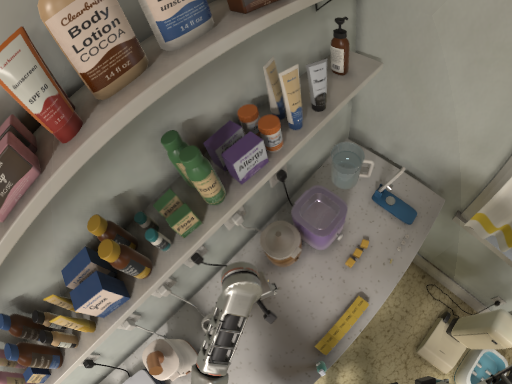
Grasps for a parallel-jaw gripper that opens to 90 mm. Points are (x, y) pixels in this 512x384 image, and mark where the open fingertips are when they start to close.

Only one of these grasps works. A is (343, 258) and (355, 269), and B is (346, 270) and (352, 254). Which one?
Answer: A

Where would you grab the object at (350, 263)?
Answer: [[343, 254], [356, 271]]

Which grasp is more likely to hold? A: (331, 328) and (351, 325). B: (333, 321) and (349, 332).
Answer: B

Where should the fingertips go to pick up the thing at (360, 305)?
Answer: [[334, 319], [350, 331]]

